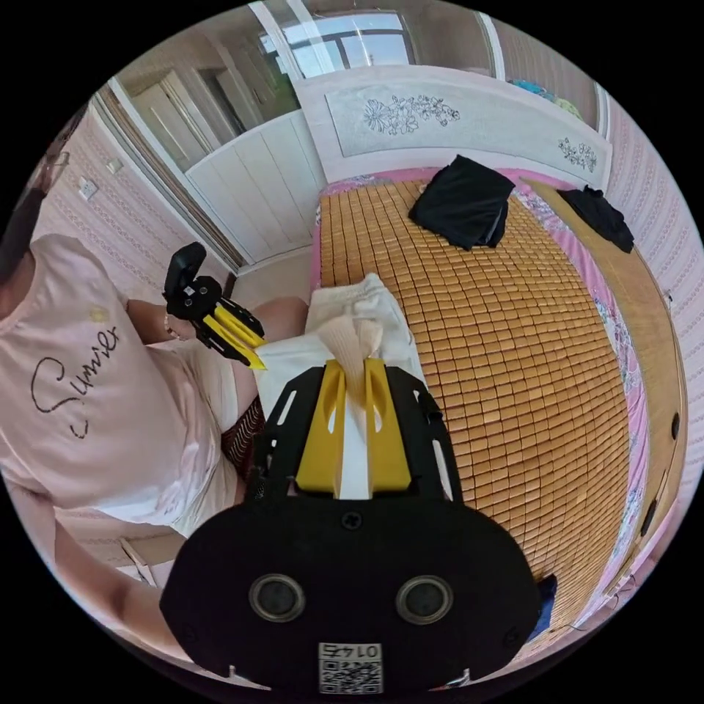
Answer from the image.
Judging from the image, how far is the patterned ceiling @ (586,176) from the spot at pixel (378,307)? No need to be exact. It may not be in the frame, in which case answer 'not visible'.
not visible
For this image, determine the depth of the spot at pixel (394,445). No need to be exact.
3 inches
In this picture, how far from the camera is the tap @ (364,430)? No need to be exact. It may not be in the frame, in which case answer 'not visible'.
not visible
The black garment @ (466,202) is less than 7 inches from camera, true? (Y/N)
It may not be in the frame, in which case answer 'not visible'.
N
